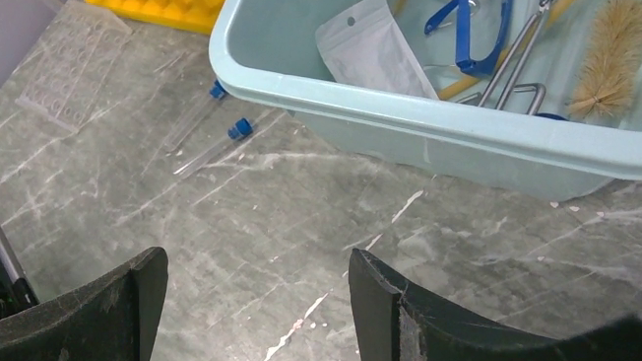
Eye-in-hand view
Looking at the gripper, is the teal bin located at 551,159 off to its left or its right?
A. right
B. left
A. right
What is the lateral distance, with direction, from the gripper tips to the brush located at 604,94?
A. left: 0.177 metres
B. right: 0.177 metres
B. right: 0.177 metres
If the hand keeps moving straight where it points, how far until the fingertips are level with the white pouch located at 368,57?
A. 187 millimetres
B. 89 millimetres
A. 187 millimetres
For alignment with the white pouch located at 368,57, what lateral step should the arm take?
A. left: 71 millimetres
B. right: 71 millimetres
B. right: 71 millimetres
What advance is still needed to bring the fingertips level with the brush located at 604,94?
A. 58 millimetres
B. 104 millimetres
B. 104 millimetres
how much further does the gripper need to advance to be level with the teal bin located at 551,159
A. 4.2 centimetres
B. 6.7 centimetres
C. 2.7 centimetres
C. 2.7 centimetres
